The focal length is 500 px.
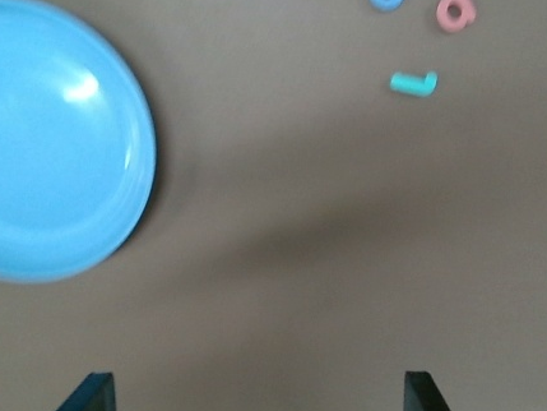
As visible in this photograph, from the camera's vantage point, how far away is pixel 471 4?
13.41 inches

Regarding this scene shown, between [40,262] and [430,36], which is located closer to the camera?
[430,36]

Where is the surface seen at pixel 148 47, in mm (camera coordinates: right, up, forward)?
(-89, 113, 354)

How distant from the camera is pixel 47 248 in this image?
15.13 inches

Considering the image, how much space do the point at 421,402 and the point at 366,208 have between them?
0.27 meters

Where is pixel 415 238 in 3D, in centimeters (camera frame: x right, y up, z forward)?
(11.3, -2.6, 39.1)

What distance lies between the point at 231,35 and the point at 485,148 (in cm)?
20.9

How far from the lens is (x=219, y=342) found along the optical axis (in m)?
0.42

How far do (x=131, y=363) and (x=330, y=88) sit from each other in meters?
0.28

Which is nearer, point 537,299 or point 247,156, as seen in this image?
point 247,156

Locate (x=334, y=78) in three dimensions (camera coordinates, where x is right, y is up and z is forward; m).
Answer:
(0.045, 0.093, 0.359)

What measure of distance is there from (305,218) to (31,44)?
0.765ft

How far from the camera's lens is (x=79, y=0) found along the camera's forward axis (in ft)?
1.14

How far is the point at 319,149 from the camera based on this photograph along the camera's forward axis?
37.3cm

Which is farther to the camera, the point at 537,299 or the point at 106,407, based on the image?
the point at 537,299

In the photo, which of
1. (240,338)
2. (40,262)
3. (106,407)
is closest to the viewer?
(106,407)

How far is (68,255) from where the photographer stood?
38.2 centimetres

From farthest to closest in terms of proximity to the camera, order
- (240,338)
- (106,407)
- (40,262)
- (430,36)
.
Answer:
(240,338)
(40,262)
(430,36)
(106,407)

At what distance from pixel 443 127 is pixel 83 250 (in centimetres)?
28.8

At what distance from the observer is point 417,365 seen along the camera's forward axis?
0.42m

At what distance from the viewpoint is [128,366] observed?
1.385 feet

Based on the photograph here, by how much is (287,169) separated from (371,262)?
102 millimetres

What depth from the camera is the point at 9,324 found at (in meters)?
0.41
